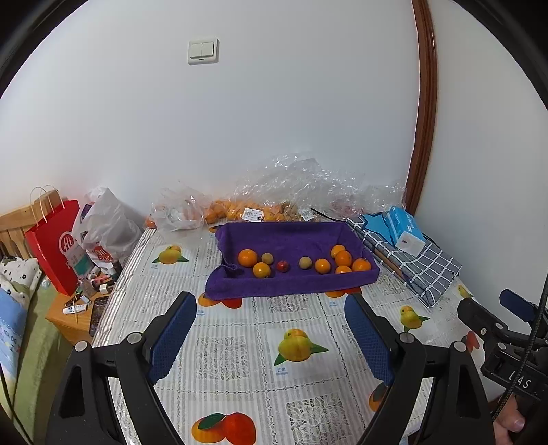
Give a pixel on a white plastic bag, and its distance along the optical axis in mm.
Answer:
(106,225), 482 mm

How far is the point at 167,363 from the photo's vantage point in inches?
2.72

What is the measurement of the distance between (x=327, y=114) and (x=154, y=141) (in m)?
0.547

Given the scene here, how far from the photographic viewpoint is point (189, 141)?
556 mm

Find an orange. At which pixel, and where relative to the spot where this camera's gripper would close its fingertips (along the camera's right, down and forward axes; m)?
(323, 265), offset (0.111, 0.024, 0.296)

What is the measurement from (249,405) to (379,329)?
24.0 cm

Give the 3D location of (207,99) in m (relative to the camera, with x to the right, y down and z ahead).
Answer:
(-0.181, -0.399, 0.496)

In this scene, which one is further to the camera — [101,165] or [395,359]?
[101,165]

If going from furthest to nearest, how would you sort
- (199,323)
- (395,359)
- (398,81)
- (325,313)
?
(398,81)
(325,313)
(199,323)
(395,359)

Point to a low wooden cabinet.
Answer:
[68,319]

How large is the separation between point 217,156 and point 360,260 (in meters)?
0.495

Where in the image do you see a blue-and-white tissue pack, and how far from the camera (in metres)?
(406, 229), 0.471 metres

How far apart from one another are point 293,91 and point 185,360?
699 millimetres

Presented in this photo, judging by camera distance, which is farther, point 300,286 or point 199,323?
point 300,286

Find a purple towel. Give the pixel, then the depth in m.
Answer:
[290,288], 0.382 m

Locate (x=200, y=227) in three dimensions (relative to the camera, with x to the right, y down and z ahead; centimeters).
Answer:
(-19.5, -2.7, 56.7)

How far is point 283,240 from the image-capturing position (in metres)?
0.536

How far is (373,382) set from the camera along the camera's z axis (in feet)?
0.772

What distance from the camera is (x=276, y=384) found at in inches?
9.49

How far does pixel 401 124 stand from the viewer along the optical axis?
591 millimetres

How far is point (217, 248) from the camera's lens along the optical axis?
49.7 centimetres

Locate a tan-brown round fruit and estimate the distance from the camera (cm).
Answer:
[268, 258], 44.6 cm

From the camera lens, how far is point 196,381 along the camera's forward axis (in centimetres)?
23.2
